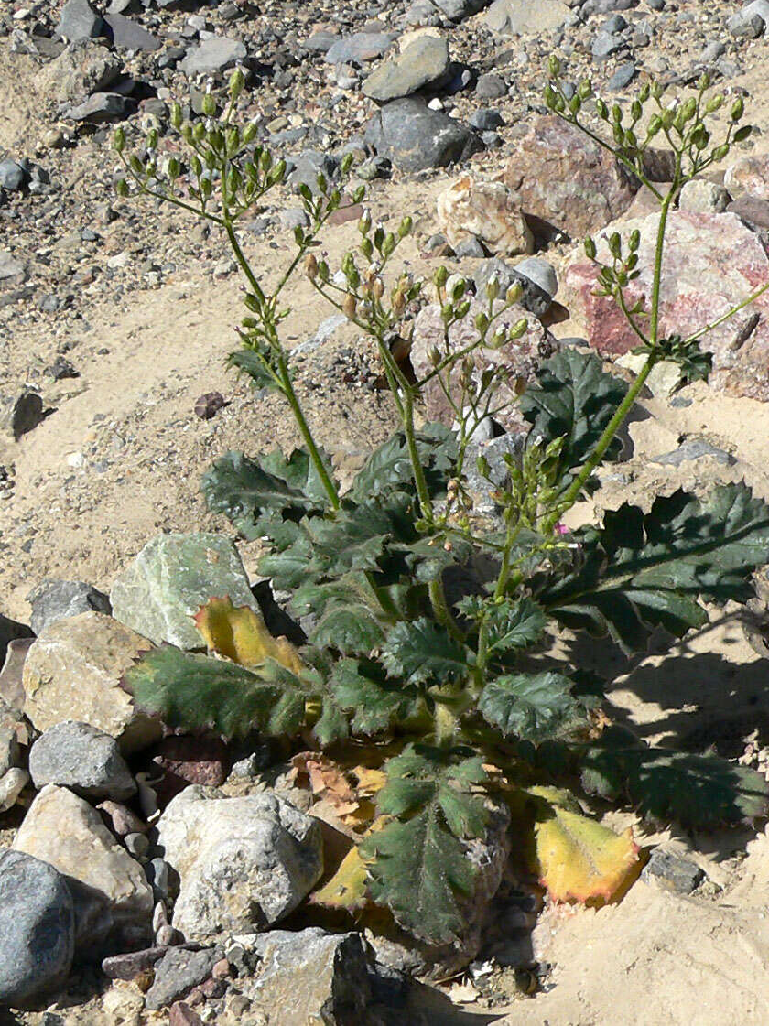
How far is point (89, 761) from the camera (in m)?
4.012
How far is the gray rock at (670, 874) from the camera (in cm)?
373.8
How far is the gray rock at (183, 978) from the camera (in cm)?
342.6
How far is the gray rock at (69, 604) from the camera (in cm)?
500.0
